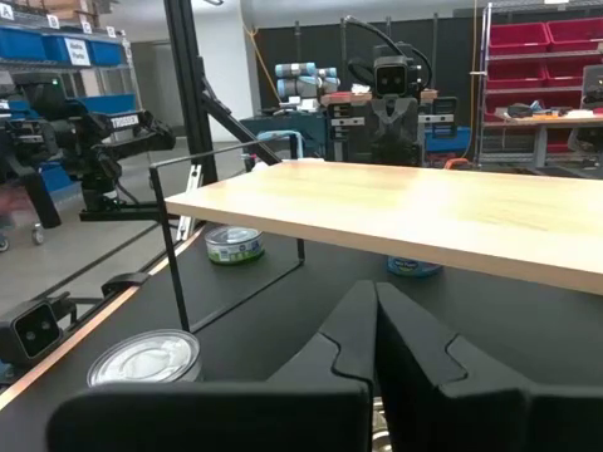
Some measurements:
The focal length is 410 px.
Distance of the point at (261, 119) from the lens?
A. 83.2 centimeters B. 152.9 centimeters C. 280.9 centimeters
C
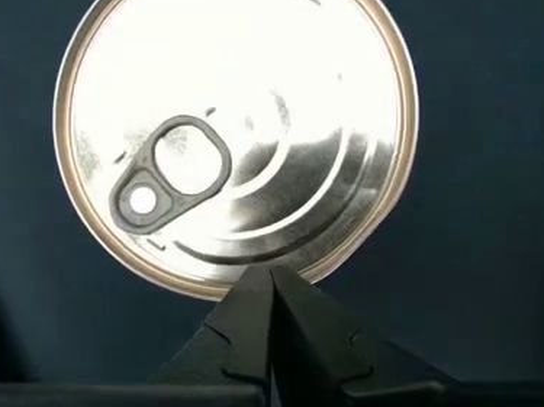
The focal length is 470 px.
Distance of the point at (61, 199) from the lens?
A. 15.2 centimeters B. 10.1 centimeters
A
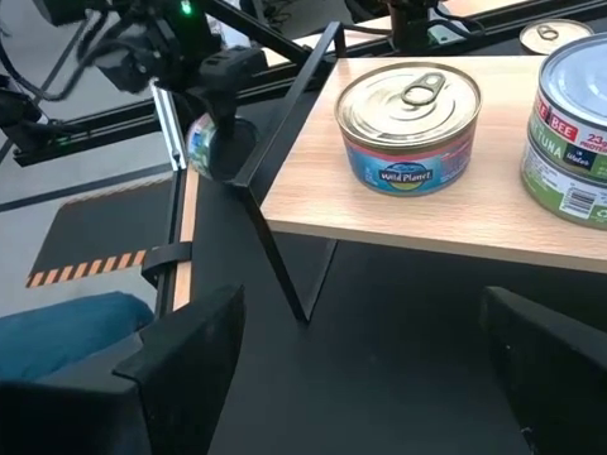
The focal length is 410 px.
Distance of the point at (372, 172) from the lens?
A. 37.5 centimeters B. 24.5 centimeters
B
